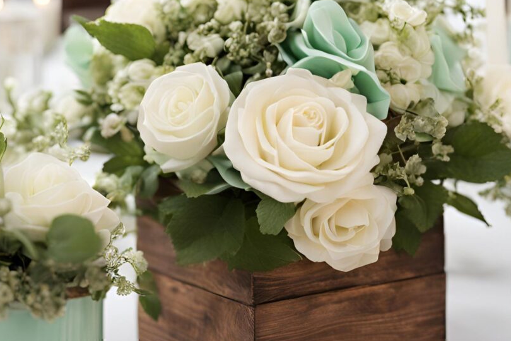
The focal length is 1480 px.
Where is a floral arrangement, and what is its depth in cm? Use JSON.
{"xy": [292, 100], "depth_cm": 76.8}
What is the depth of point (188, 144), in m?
0.780
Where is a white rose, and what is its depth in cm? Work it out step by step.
Pixel: (301, 137)
Edges: (226, 126), (378, 149)
Span in pixels = √((378 - 226)² + (149 - 126)²) = 154 px
Real span ≈ 7.8 cm
Depth = focal length · real span / span in pixels = 1480 · 7.8 / 154 = 75.0 cm
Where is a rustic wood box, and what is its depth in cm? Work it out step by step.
Pixel: (293, 324)
Edges: (139, 329), (444, 322)
Span in pixels = √((444 - 139)² + (329 - 322)²) = 305 px
Real span ≈ 17.4 cm
Depth = focal length · real span / span in pixels = 1480 · 17.4 / 305 = 84.4 cm
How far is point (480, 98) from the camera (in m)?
0.874
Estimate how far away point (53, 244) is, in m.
0.698
